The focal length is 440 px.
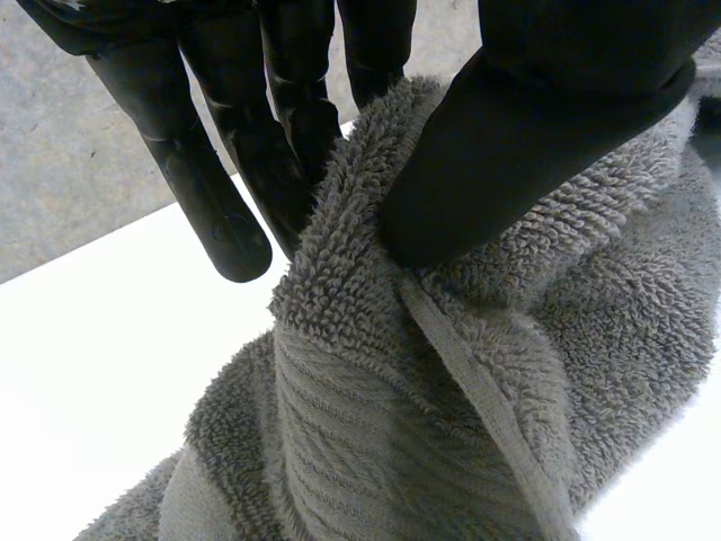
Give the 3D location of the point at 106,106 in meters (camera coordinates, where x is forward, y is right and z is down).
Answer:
(0.563, -0.327, -0.216)

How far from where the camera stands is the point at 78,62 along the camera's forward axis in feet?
1.76

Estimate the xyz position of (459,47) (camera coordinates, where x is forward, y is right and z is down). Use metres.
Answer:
(0.784, 0.174, -0.404)

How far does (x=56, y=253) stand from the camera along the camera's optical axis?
1.918 ft

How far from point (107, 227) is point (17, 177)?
11.3 cm

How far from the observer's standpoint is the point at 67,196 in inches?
22.53

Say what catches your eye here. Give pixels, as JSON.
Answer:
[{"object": "towel", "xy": [451, 372]}]

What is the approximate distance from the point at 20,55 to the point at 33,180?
0.14 m

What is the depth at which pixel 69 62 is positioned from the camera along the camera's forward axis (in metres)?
0.53

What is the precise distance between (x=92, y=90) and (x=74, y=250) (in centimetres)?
20.7

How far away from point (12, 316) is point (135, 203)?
22.3 centimetres

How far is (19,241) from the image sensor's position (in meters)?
0.56

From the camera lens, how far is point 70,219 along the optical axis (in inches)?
22.92

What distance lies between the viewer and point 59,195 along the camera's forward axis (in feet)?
1.86

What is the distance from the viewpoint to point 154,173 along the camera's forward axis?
613 millimetres
